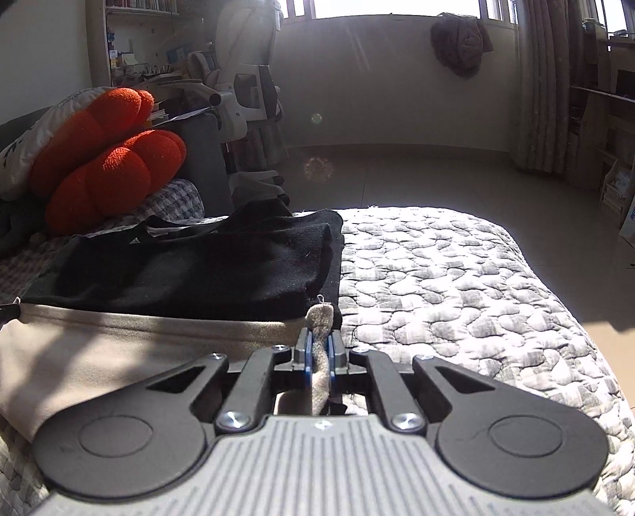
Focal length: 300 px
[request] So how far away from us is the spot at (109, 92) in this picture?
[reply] ~41.4cm.
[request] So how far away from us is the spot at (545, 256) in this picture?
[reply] ~88.1cm.
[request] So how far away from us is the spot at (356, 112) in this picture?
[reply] ~189.2cm.
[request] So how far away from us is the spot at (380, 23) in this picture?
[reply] ~148.6cm.
